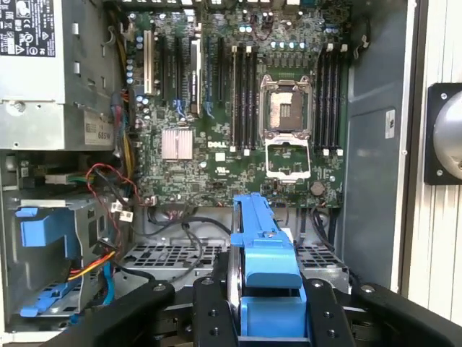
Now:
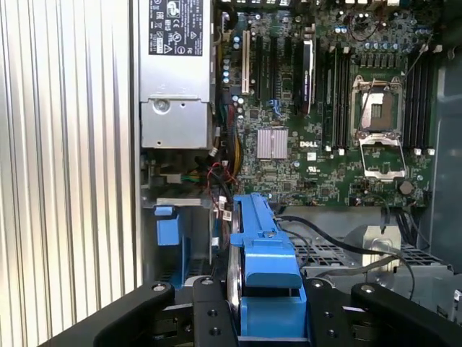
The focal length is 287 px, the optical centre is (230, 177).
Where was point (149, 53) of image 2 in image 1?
[1, 53]
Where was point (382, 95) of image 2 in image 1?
[290, 94]
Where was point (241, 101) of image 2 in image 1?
[146, 102]
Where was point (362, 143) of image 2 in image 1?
[268, 143]
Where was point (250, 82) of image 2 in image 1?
[153, 82]
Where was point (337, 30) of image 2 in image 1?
[242, 29]
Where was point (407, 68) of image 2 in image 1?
[317, 67]
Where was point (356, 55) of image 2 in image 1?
[264, 54]
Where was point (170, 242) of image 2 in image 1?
[37, 243]
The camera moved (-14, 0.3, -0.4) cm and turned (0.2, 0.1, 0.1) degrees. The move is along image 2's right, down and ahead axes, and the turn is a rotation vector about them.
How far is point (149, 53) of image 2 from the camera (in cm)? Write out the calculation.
In image 1: (1, 53)
Lens distortion: small
Corrected for the turn = (1, 53) rotated by (-0.2, -0.1, -0.1) degrees = (0, 54)
Disparity in x = 0 - 149 = -149 px
Pixels from centre = 0 - 230 = -230 px
Depth = (focal length * move right - pixels from centre * move ahead) / disparity = (287 * (-14) - (-230) * (-0.4)) / (-149) = (-4018 - 92) / (-149) = -4110 / (-149) = 27.6 cm
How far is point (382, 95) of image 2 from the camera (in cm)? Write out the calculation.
In image 1: (290, 94)
Lens distortion: small
Corrected for the turn = (290, 94) rotated by (-0.2, -0.1, -0.1) degrees = (289, 95)
Disparity in x = 289 - 382 = -93 px
Pixels from centre = 289 - 230 = 59 px
Depth = (focal length * move right - pixels from centre * move ahead) / disparity = (287 * (-14) - 59 * (-0.4)) / (-93) = (-4018 - (-23.6)) / (-93) = -3994.4 / (-93) = 43.0 cm
